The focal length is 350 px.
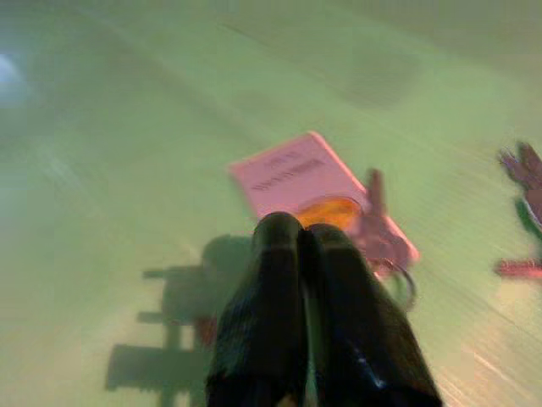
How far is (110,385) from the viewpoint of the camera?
123mm

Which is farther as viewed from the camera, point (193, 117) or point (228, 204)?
point (193, 117)

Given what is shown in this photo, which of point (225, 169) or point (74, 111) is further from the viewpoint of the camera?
point (74, 111)

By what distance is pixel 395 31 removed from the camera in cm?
21.9

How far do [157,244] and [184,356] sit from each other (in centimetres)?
5.0

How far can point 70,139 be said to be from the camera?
0.624 ft

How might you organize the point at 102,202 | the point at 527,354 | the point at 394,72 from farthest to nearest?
the point at 394,72, the point at 102,202, the point at 527,354

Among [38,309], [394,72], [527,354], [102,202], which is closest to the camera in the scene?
[527,354]

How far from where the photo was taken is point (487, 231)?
5.64 inches

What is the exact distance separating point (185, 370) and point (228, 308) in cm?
7.0

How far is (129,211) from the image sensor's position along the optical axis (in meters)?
0.162

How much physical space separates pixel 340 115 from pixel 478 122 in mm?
71

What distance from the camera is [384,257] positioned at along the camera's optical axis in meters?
0.139

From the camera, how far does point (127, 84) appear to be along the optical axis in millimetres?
211

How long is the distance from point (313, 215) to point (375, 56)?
119 millimetres

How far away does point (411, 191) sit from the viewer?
156 millimetres

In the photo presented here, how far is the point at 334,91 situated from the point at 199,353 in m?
0.151

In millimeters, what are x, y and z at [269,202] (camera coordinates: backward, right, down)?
(-158, -3, -2)

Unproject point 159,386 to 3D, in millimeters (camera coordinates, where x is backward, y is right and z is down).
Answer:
(-122, -42, 64)

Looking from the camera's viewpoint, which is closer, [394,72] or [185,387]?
[185,387]

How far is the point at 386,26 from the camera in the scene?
22.2cm

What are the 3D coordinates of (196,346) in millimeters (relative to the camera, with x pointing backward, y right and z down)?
(-129, -30, 53)

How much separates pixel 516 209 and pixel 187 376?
15.2cm
